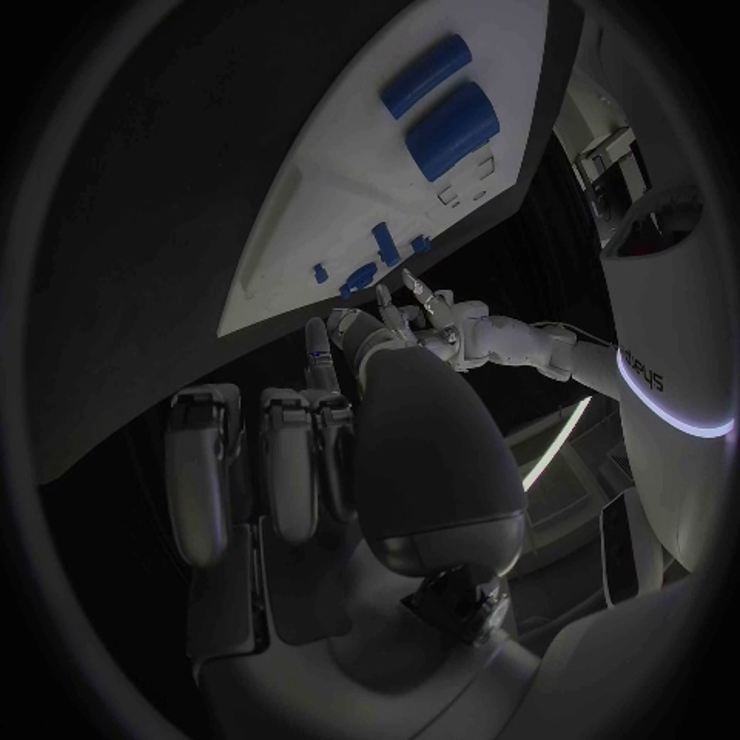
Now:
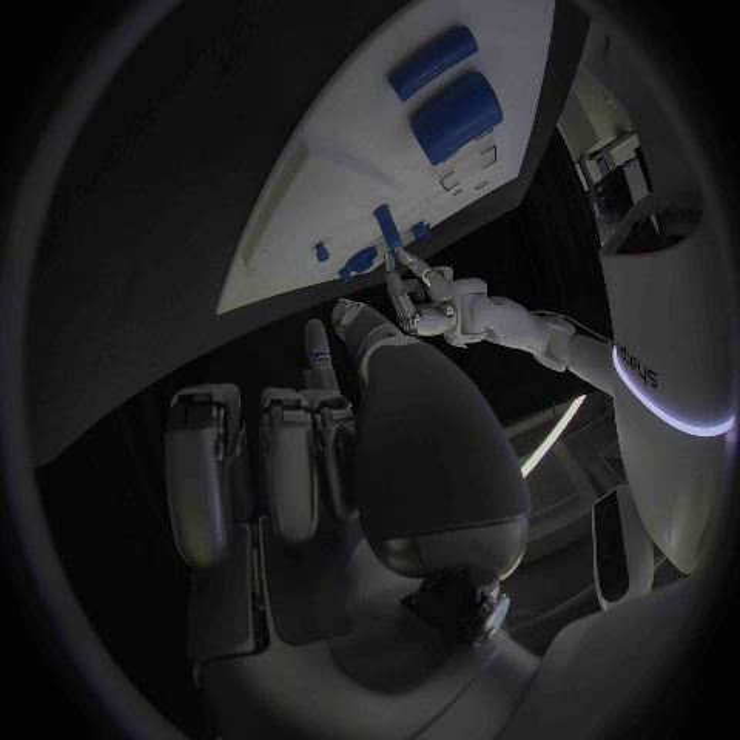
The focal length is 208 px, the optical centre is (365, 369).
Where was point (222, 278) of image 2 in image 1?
[222, 302]
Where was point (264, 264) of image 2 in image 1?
[263, 288]
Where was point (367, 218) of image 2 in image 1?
[365, 236]
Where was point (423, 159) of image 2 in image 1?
[419, 176]
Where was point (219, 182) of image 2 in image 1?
[214, 211]
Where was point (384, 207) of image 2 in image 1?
[382, 225]
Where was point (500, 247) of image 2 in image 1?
[499, 254]
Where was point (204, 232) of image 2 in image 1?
[201, 259]
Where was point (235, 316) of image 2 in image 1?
[235, 338]
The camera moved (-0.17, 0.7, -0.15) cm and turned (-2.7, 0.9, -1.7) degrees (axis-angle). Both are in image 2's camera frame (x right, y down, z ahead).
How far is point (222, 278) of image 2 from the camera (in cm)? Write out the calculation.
In image 1: (222, 302)
Lens distortion: too large to triangulate
Depth by eye ≈ 17.1 cm
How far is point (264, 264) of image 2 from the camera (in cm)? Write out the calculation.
In image 1: (263, 288)
Lens distortion: too large to triangulate
Depth by eye ≈ 16.6 cm
